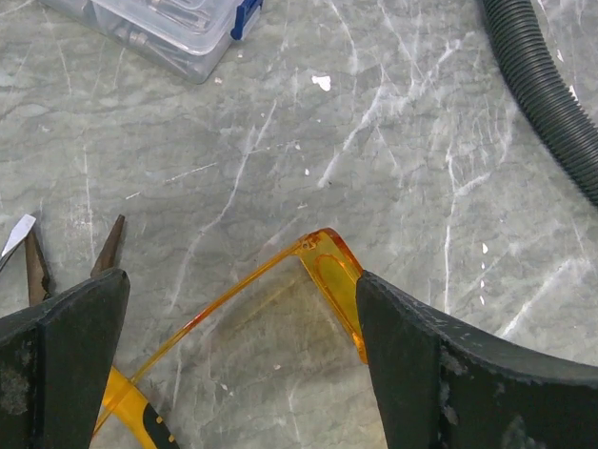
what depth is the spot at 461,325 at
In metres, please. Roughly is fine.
0.10 m.
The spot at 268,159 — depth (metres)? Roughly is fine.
Approximately 0.23 m.
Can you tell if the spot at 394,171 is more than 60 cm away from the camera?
no
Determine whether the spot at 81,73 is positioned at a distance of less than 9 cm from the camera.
no
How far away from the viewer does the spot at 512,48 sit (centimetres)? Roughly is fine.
28 cm or so.
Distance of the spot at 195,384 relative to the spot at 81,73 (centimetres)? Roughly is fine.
Looks like 18 cm.
